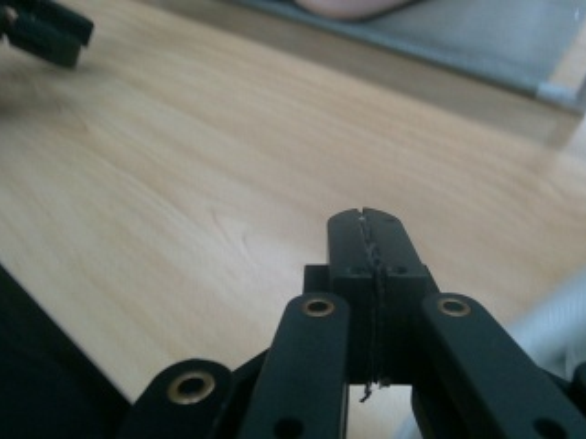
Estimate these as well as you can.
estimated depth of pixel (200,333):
207 millimeters.
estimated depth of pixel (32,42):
311 millimeters.
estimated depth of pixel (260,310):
209 millimeters.
